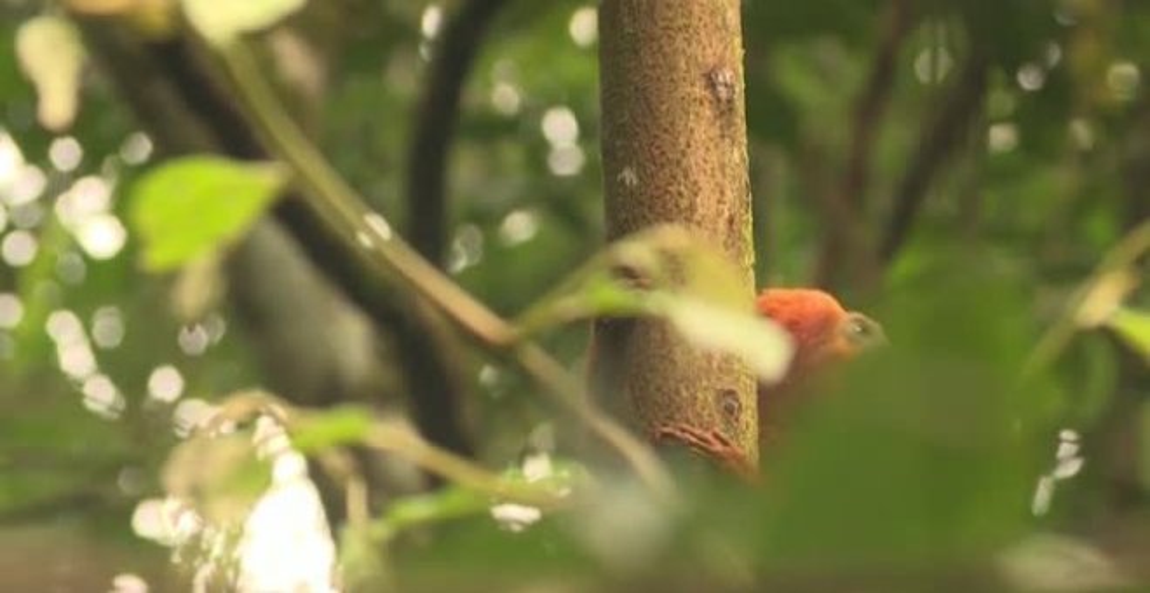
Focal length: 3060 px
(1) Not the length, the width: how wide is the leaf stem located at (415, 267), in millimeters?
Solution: About 10 mm.
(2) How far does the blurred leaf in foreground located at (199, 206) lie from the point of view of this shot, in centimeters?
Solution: About 98.7 cm.
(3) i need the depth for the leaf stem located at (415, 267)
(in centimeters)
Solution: About 108.4 cm.
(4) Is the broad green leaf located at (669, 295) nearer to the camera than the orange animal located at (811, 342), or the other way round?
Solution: The broad green leaf.
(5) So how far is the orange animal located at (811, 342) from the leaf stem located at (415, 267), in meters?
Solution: About 0.421 m.
